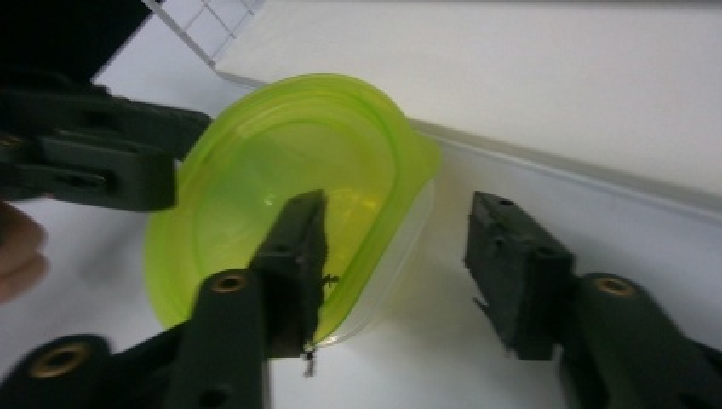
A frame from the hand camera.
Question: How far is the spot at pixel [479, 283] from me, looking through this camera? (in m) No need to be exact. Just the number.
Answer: 0.10

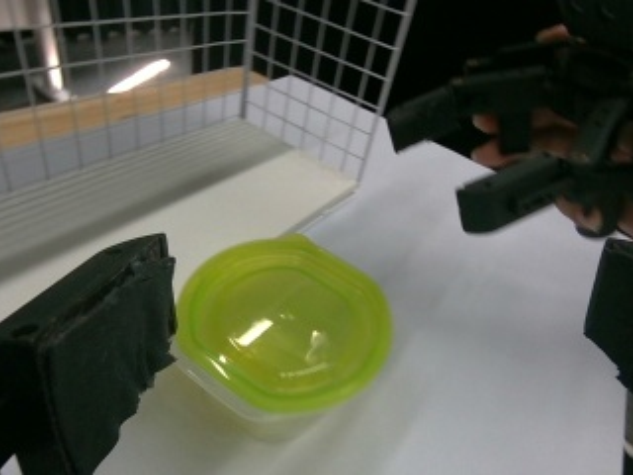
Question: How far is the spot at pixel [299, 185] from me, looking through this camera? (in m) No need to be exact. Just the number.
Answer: 0.39

